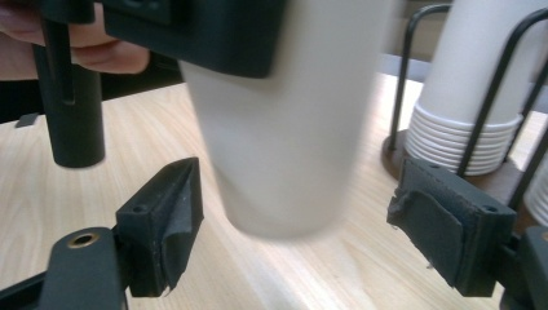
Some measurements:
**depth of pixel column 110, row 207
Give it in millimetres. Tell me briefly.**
Roughly 233 mm from the viewpoint.

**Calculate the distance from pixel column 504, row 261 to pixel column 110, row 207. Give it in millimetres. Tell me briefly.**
About 254 mm.

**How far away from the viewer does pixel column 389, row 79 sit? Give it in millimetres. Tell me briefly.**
Pixel column 389, row 79 sits about 477 mm away.

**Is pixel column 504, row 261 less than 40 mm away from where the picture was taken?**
no

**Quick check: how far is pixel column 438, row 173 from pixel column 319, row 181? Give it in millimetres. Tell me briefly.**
About 60 mm.

